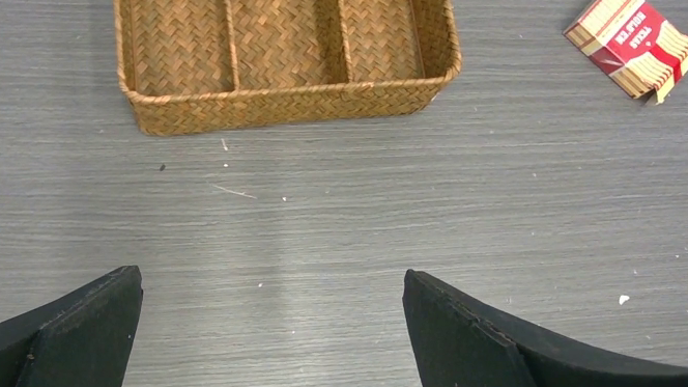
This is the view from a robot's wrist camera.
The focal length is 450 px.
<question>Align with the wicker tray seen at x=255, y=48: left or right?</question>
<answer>left</answer>
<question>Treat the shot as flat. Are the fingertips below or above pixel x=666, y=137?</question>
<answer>below</answer>
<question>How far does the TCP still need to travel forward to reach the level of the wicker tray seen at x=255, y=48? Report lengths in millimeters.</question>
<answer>281</answer>
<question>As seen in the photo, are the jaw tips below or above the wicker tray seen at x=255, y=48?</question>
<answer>below</answer>
